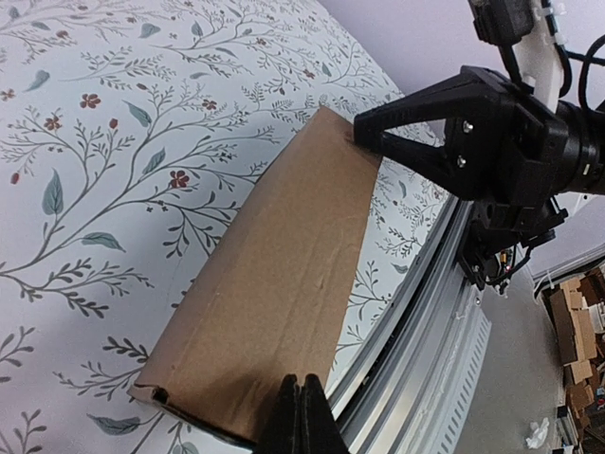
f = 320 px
### Where along the depth axis is the spot at 215,47, counting from the camera?
304 millimeters, roughly.

### Is the spot at 480,250 nearer to the camera than the spot at 242,27, or the other way round?
It looks like the spot at 242,27 is nearer.

### Determine whether the spot at 105,215 is positioned farther from the camera than the spot at 348,20. True or false?
false

### If I'm looking through this camera, how far away is the spot at 462,381?
I'd estimate 302 millimeters.

### Distance of the spot at 544,122 from the lens?
111 millimeters.

### I want to know how far the spot at 348,20 is from the spot at 480,250.
Looks like 553 millimeters.

